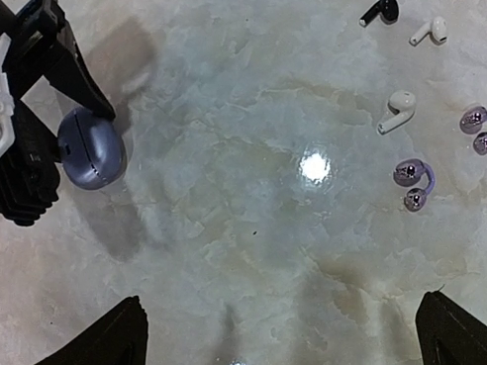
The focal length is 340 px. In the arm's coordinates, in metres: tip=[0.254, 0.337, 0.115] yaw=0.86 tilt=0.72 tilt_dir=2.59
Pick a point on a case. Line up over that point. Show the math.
Case: pixel (89, 149)
Where the gripper would land: (305, 278)
Error right in the image ~ -0.139 m
Error up in the image ~ 0.080 m
Image right, in the arm's axes = (cos(yaw), sin(yaw)) = (cos(0.86), sin(0.86)) = (0.652, 0.758)
Image up, in the arm's axes = (-sin(yaw), cos(yaw)) = (-0.758, 0.652)
Move = error right * image right + error up * image up = -0.139 * (0.652, 0.758) + 0.080 * (-0.758, 0.652) = (-0.151, -0.053) m
New position = tip + move = (0.254, 0.337) + (-0.151, -0.053) = (0.103, 0.284) m
Distance to move = sqrt((-0.151)**2 + (-0.053)**2) = 0.160 m
Lined up before the move (within 0.02 m)? 0.160 >= 0.02, so no
